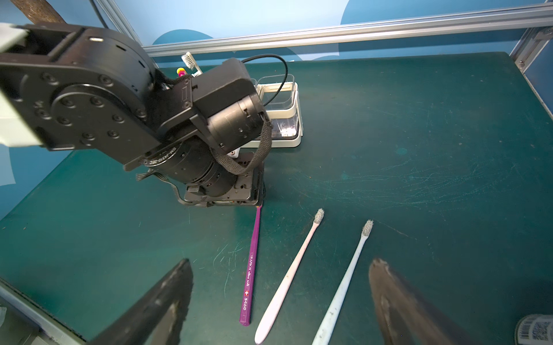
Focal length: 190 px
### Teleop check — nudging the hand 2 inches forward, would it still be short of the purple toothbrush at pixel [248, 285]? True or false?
true

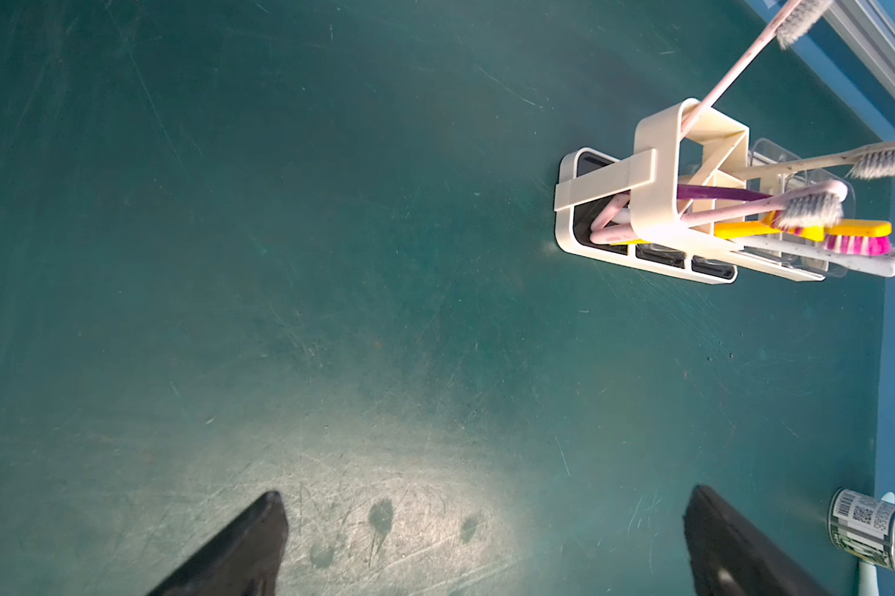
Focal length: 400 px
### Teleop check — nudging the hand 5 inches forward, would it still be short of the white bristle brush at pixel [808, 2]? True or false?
true

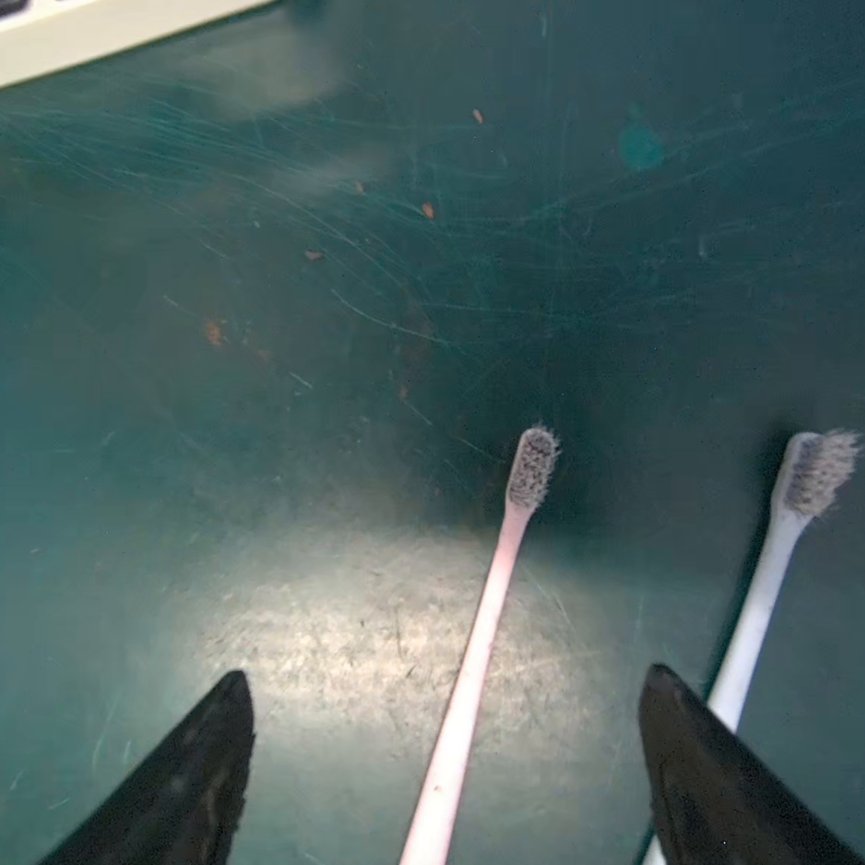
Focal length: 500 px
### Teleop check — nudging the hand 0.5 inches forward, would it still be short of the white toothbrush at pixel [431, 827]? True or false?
true

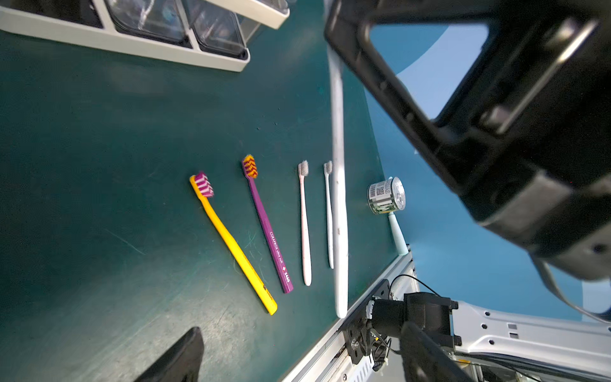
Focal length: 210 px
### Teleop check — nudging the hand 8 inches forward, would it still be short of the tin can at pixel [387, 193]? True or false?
true

